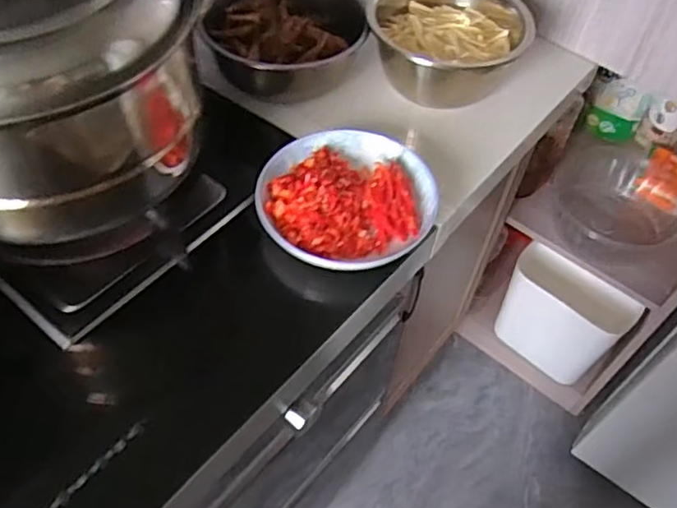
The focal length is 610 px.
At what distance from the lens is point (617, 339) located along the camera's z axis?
114.7 centimetres

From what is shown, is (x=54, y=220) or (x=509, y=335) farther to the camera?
(x=509, y=335)

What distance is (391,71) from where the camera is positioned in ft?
2.37

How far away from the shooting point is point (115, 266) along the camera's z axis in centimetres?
58.2

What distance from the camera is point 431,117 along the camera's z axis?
2.602ft

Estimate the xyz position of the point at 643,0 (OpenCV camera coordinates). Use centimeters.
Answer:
(36.5, -30.3, 71.9)

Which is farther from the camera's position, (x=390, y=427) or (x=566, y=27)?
(x=390, y=427)

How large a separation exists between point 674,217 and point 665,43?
415 mm

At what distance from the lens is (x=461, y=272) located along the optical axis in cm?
110.6

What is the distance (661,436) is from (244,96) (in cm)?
104.4

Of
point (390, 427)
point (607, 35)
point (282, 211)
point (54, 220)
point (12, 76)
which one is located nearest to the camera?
point (12, 76)

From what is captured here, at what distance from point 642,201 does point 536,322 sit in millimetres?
309

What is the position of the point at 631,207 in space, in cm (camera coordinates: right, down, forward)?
(54.4, -8.6, 112.2)

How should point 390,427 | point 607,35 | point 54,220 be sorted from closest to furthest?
point 54,220 → point 607,35 → point 390,427

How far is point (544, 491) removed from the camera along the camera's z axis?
4.061 feet

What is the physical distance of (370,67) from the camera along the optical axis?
753mm

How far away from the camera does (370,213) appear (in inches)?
24.01

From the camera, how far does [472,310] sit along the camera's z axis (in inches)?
55.57

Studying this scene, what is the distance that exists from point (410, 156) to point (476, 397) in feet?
2.88

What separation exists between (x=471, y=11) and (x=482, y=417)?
897 mm

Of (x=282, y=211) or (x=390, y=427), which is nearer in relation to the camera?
(x=282, y=211)

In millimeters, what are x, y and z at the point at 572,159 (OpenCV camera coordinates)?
(442, -178, 1141)

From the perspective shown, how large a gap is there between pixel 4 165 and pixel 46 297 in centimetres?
14.0
